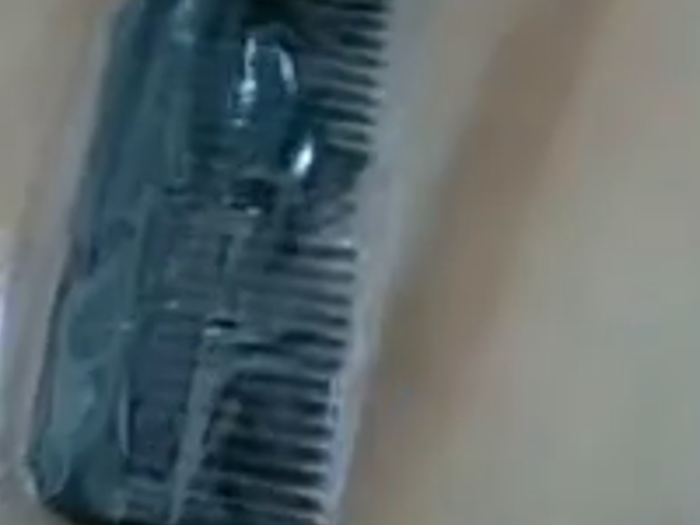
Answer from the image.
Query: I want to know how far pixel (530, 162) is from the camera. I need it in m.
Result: The depth is 0.110 metres.
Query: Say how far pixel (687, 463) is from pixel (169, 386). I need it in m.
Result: Looks like 0.046 metres.
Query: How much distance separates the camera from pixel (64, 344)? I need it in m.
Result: 0.099 metres.
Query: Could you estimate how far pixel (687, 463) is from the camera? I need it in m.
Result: 0.104 metres or so.
